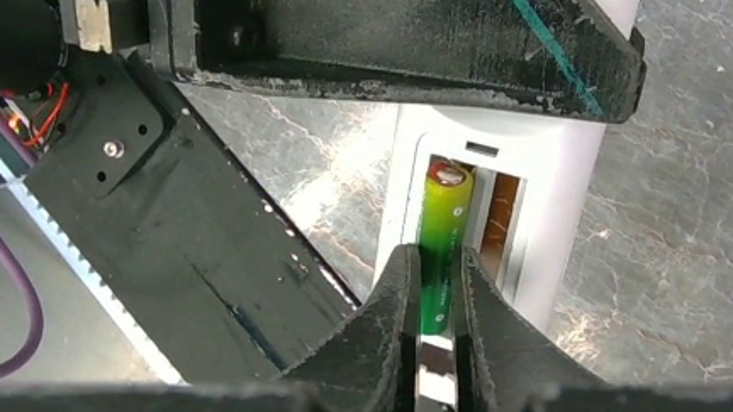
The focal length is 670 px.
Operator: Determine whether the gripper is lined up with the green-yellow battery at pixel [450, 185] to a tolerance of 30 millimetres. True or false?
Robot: True
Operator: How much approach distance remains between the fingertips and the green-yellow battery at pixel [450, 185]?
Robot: About 0.006 metres.
